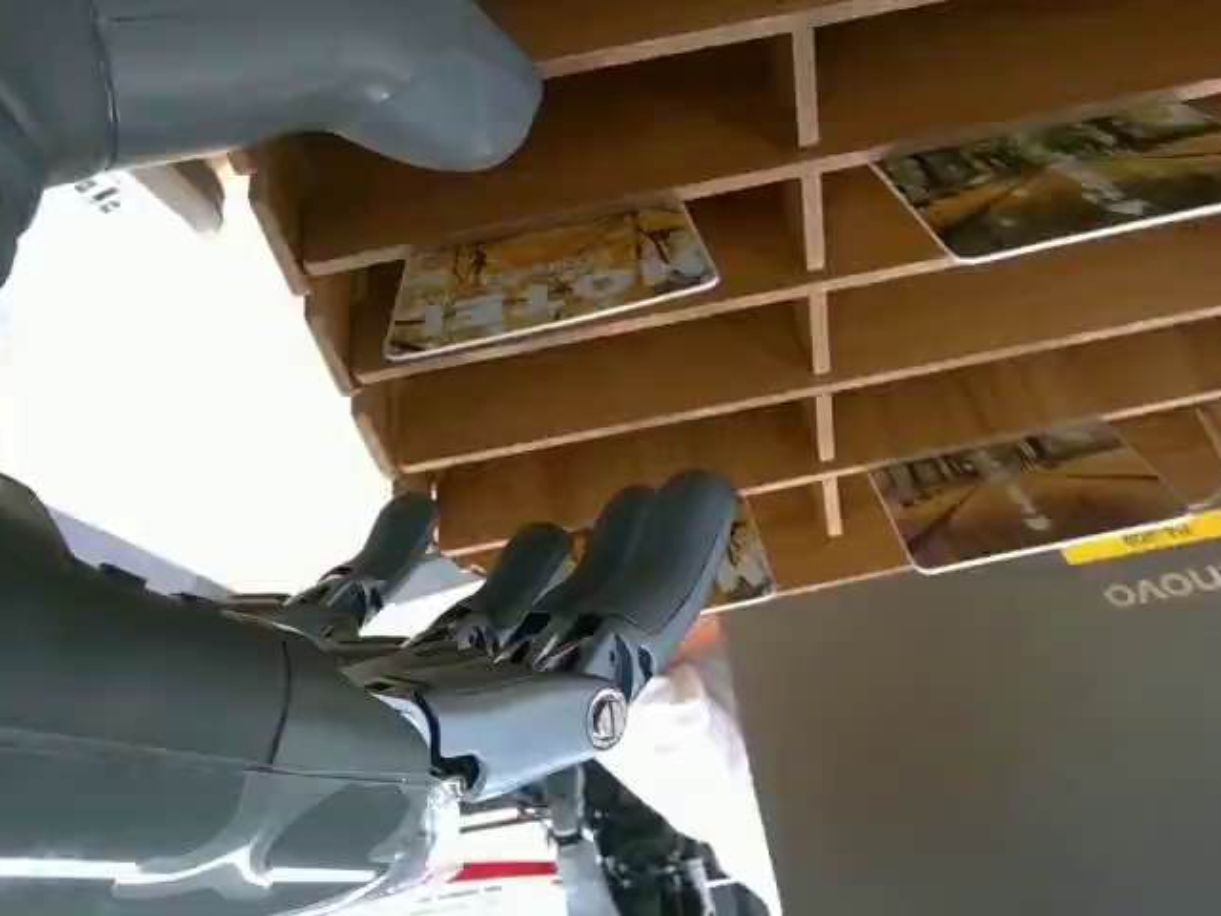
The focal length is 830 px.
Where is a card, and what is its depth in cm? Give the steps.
Pixel: (1000, 500)
Opposite edges: (894, 523), (1153, 467)
Apparent span = sqrt((1153 - 894)^2 + (523 - 467)^2) = 265 px
Physical span: about 5.4 cm
Distance from the camera = focal length * physical span / apparent span = 830 * 5.4 / 265 = 16.9 cm
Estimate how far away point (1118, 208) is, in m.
0.124
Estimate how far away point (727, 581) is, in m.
0.181
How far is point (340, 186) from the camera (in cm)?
16.8
